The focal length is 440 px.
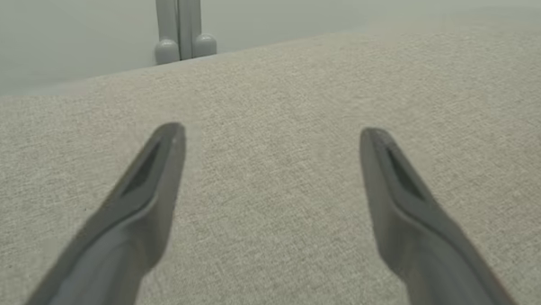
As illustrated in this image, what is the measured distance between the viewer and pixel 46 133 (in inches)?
11.10

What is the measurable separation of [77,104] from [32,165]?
0.243 ft

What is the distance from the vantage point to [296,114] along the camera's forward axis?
31.0cm

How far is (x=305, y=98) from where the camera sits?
0.330 meters

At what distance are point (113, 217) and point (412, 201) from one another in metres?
0.057

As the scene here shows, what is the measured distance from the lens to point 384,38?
0.457m

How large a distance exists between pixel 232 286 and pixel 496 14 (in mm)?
513

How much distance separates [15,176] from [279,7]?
0.640 metres

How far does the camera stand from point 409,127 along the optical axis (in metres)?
0.303

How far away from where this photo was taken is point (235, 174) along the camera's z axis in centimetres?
25.5

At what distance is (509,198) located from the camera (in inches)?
10.02

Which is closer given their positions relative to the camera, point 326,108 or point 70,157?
point 70,157

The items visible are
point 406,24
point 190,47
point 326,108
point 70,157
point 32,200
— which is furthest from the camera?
point 190,47

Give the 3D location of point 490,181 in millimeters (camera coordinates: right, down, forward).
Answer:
(130, 17, 264)

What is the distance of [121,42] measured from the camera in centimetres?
69.8

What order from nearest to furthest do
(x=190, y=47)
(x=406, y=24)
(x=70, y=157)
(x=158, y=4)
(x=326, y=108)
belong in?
1. (x=70, y=157)
2. (x=326, y=108)
3. (x=406, y=24)
4. (x=158, y=4)
5. (x=190, y=47)

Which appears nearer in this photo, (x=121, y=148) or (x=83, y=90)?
(x=121, y=148)

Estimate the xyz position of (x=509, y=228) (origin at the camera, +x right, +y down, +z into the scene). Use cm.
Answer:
(12.6, 4.0, 23.7)

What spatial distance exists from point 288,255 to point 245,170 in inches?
2.52

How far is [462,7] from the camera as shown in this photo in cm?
101.7

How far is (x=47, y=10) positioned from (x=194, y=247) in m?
0.558

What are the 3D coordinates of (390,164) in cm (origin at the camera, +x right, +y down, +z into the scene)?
(2.7, 0.2, 9.9)

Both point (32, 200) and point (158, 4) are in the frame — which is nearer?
point (32, 200)
